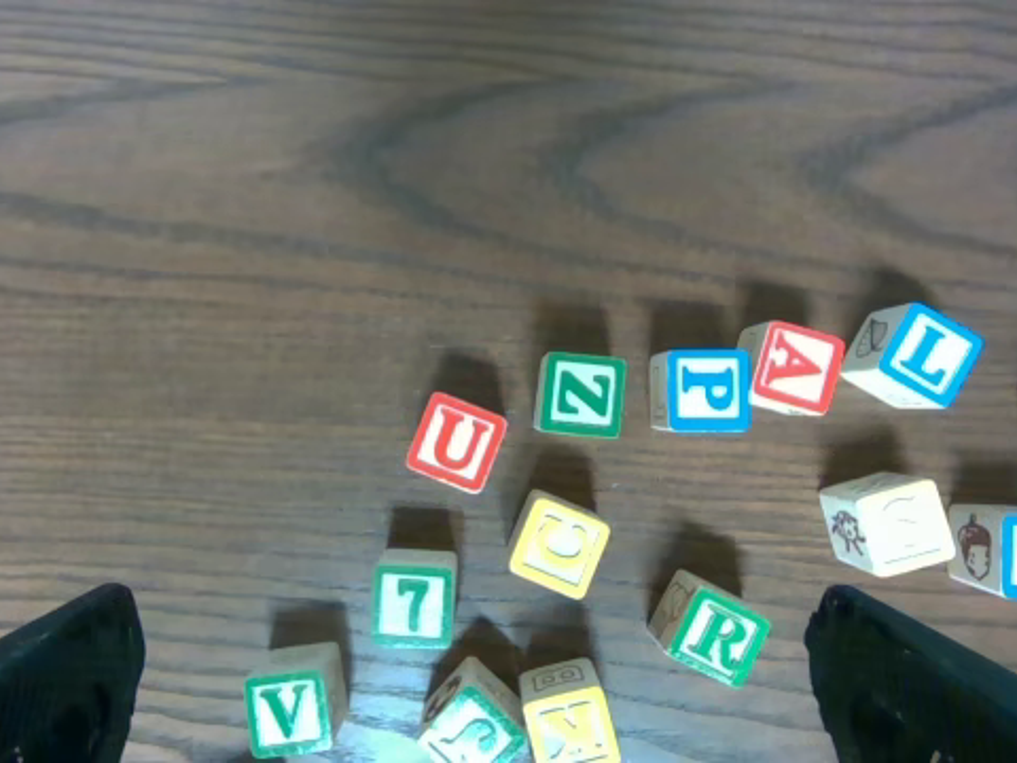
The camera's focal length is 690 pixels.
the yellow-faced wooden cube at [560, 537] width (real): 1.3 inches.
